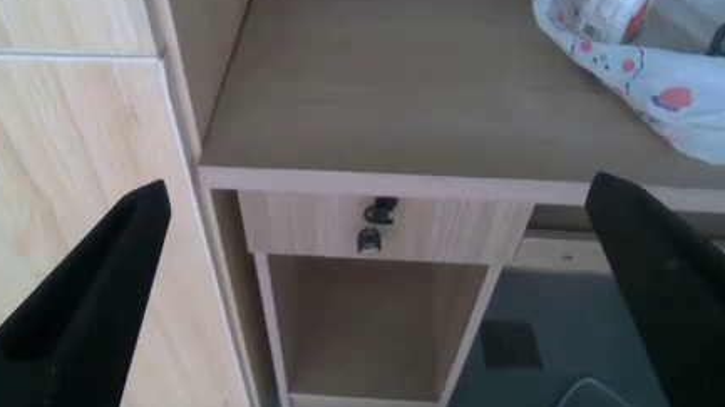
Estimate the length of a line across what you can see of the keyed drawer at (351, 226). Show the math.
True span ≈ 28.9 cm
Endpoints: (244, 222), (521, 233)
Span in the image = √((521 - 244)² + (233 - 222)²) = 277 px
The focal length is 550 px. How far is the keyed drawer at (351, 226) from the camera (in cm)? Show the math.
Distance = focal length · true span / span in the image = 550 · 28.9 / 277 = 57.4 cm
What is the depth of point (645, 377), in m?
1.08
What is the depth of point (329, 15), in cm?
66.3
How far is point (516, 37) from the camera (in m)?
0.64
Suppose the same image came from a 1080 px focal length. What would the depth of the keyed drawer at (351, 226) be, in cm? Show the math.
Distance = focal length · true span / span in the image = 1080 · 28.9 / 277 = 112.7 cm
